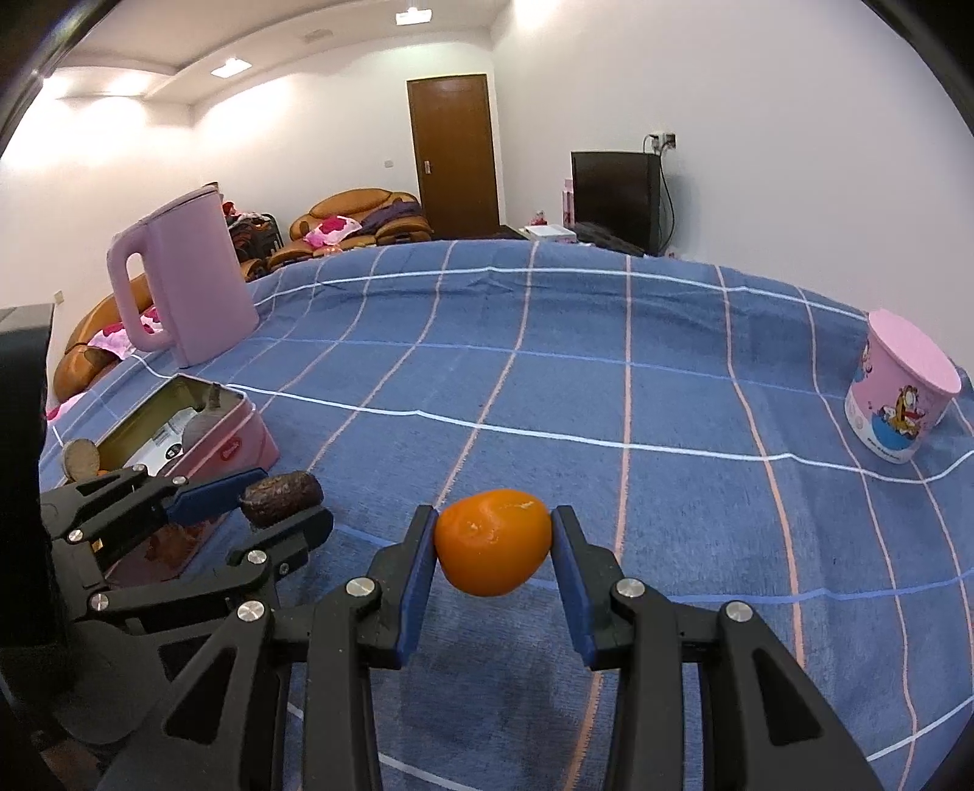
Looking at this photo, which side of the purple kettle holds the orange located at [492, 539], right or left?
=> right
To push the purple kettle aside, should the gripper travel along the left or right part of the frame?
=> left
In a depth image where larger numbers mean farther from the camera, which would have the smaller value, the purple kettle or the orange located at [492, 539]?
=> the orange
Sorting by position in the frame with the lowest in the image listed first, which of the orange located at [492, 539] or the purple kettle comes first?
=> the orange
